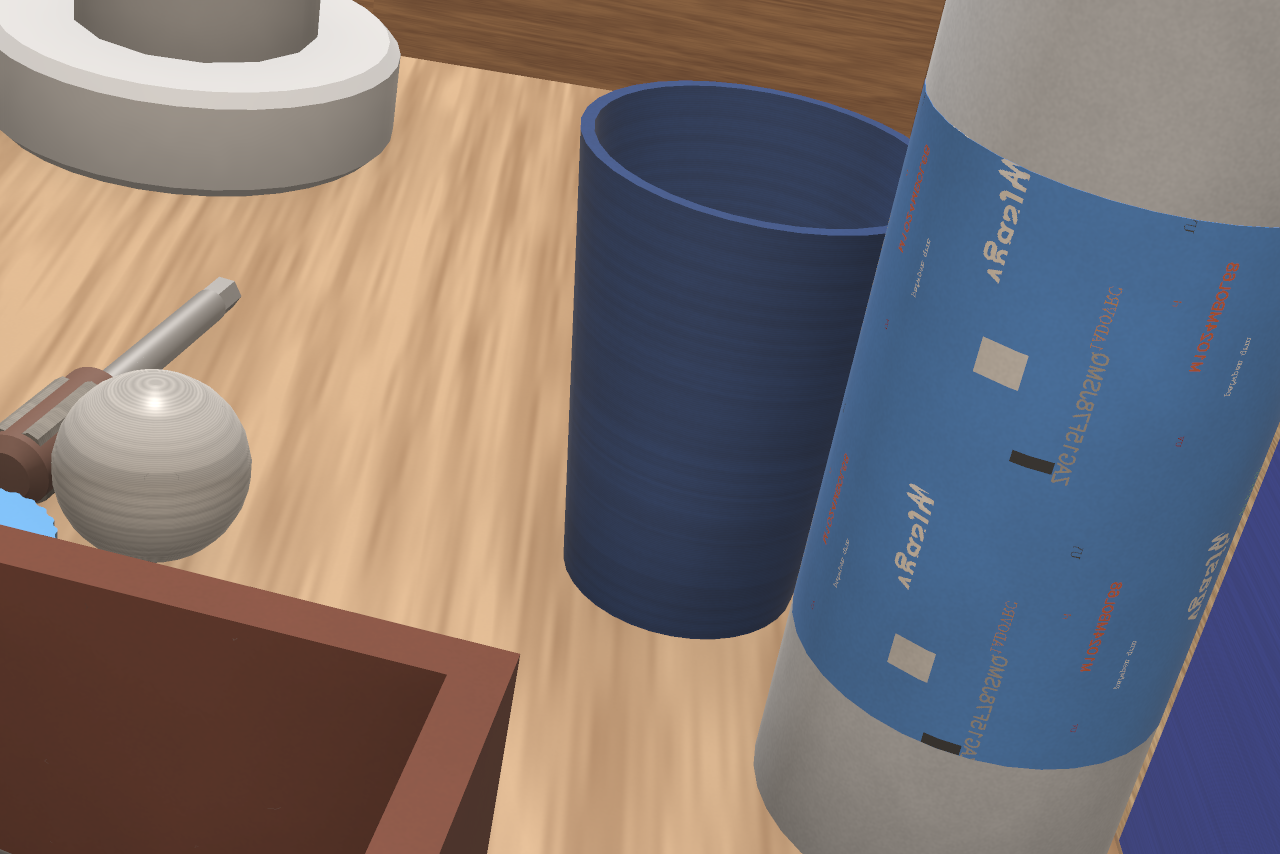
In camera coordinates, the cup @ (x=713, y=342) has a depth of 37.0 centimetres.
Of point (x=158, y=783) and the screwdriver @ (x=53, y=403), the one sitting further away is the screwdriver @ (x=53, y=403).
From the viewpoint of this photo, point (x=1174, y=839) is 85.6 centimetres away.
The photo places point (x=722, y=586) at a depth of 40.9 centimetres.
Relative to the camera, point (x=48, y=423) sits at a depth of 41.6 centimetres.
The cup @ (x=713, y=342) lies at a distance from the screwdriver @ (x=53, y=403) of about 16.1 centimetres.
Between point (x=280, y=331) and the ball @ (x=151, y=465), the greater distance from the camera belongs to point (x=280, y=331).
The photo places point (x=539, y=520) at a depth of 45.0 centimetres.
